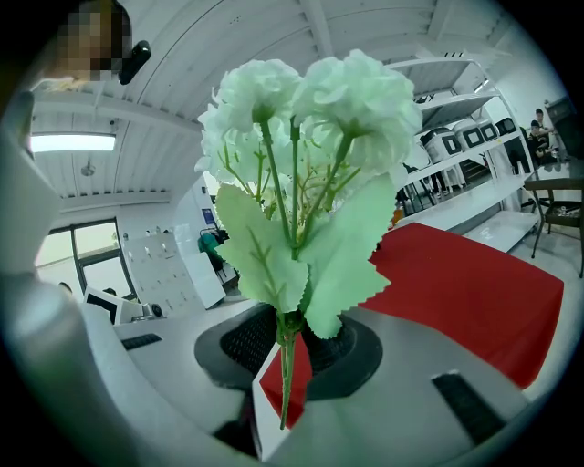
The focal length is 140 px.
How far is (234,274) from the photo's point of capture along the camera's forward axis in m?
3.14

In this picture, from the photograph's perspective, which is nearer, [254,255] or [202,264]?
[254,255]

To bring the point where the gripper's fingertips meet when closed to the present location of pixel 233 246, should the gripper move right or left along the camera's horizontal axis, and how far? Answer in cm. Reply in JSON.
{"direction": "left", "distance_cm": 2.7}

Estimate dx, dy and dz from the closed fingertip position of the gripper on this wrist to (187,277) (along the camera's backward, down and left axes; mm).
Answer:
(-1957, 790, 1862)

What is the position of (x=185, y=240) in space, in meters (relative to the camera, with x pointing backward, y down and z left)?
(-2.388, 0.191, 2.142)

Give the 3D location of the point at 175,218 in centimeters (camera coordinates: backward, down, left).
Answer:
(-253.2, -27.9, 257.8)

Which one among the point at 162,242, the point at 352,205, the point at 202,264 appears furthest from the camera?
the point at 202,264

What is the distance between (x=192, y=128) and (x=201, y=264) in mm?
2317

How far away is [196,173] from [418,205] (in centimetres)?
471.8

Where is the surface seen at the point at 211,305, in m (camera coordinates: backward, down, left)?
(-2.220, 1.413, 1.527)

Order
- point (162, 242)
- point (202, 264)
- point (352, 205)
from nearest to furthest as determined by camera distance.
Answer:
point (352, 205)
point (162, 242)
point (202, 264)

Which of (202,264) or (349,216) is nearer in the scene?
(349,216)

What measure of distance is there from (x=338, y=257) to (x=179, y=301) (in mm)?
2805

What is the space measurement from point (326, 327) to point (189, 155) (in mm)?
2787

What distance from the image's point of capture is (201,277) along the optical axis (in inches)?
89.16

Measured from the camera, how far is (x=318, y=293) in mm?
72

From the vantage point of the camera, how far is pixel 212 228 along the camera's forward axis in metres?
3.21

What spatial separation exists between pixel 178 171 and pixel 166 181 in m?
0.45

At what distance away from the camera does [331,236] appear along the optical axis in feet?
0.23

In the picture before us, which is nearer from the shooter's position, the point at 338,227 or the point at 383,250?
the point at 338,227

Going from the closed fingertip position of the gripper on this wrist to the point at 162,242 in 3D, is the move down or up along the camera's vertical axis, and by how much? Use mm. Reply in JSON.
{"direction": "down", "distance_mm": 141}

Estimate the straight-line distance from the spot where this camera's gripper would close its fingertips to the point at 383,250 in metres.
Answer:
0.62

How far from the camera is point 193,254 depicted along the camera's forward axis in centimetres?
241.4

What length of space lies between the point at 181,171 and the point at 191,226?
4.356 ft

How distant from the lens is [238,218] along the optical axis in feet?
0.25

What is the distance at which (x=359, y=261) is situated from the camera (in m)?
0.06

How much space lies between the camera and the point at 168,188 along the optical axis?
7.544 ft
